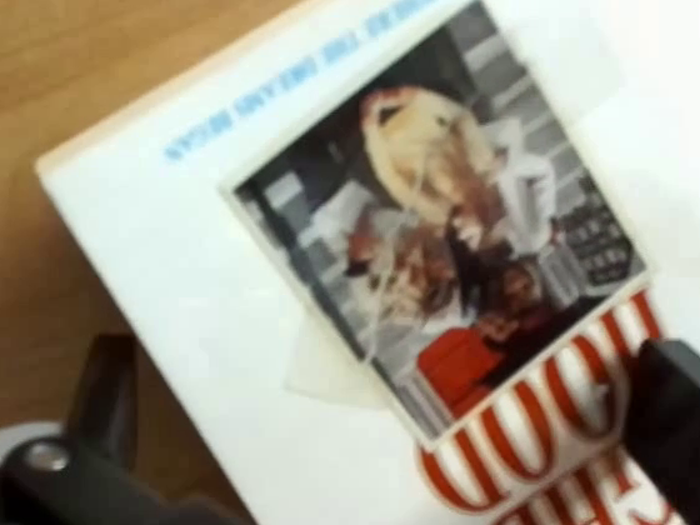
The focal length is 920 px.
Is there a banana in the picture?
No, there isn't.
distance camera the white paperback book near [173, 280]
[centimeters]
Around 13.5 cm.
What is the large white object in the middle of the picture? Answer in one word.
Book
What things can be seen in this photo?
A white book, a wooden surface and black gripper parts.
